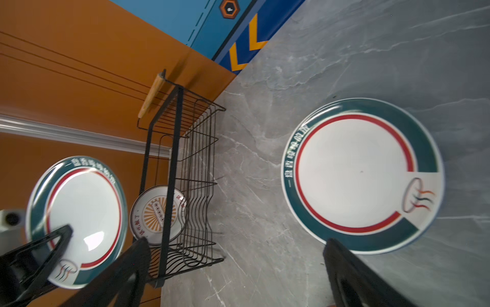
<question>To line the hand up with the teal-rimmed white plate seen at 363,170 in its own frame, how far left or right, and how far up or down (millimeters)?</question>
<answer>Shift 161 millimetres to the right and 34 millimetres down.</answer>
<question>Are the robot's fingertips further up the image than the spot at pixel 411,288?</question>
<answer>Yes.</answer>
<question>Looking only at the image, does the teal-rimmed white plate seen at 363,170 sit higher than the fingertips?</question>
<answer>Yes.</answer>
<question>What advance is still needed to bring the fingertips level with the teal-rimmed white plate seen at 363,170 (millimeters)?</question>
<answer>Still 122 millimetres.</answer>
